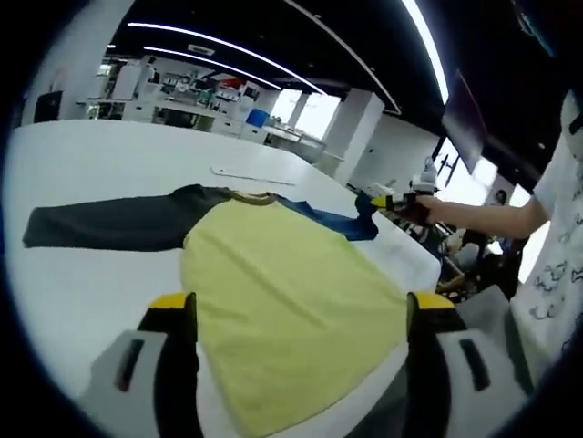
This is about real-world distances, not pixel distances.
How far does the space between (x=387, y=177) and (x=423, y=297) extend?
535.7cm

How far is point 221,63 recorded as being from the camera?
4661 mm

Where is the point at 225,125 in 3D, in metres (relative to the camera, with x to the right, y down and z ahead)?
(-0.940, -1.118, 2.112)

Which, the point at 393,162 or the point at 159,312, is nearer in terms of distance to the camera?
the point at 159,312

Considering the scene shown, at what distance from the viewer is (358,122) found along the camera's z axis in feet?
13.310

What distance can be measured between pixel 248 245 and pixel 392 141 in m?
5.551

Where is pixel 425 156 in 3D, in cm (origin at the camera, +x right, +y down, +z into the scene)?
(329.8, -150.6, 407.3)

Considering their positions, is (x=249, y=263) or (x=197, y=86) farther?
(x=197, y=86)

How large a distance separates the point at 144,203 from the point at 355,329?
38.9 centimetres

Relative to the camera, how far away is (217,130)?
2.081 metres

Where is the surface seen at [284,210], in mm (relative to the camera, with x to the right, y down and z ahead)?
(-36, -9, 454)

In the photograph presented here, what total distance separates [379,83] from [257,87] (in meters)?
4.602

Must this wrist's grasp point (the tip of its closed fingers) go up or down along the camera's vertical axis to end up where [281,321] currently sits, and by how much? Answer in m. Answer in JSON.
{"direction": "down", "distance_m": 0.075}

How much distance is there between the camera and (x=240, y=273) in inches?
9.32

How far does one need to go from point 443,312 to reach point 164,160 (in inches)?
23.71

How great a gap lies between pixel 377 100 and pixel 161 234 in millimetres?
5198

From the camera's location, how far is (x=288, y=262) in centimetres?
30.0

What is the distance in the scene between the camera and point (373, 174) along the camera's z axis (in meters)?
5.083

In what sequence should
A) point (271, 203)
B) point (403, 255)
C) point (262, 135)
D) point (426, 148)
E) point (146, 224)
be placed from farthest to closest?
point (426, 148), point (262, 135), point (403, 255), point (271, 203), point (146, 224)

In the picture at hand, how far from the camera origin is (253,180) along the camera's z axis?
1.835 feet

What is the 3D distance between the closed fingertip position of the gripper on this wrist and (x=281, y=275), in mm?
152

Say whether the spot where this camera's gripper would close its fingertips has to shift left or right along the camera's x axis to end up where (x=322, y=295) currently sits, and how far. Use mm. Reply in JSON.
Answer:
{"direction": "right", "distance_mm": 35}

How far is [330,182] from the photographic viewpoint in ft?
3.284

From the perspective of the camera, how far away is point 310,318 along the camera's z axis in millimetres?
218

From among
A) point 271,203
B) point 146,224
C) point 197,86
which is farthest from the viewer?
point 197,86

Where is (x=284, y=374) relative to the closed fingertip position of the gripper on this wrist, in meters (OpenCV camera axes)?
(-0.012, 0.107, 0.015)

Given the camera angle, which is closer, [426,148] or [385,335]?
[385,335]
